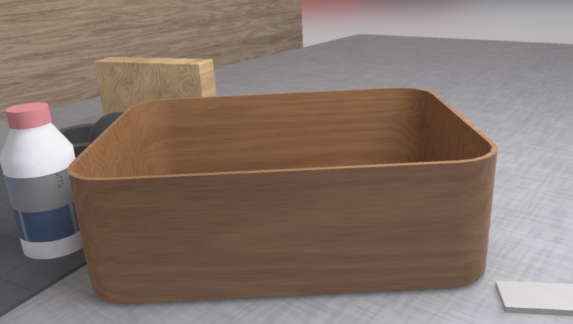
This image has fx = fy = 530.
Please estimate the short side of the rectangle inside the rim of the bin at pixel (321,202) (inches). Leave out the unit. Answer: 8.0
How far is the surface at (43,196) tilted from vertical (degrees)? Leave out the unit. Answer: 0
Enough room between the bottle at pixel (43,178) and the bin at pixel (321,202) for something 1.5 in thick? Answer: no
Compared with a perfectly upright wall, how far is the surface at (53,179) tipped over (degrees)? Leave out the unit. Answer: 0
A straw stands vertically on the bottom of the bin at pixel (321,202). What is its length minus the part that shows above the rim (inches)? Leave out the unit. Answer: 3.4
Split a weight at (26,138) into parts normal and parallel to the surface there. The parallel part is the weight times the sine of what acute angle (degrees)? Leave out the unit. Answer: 60
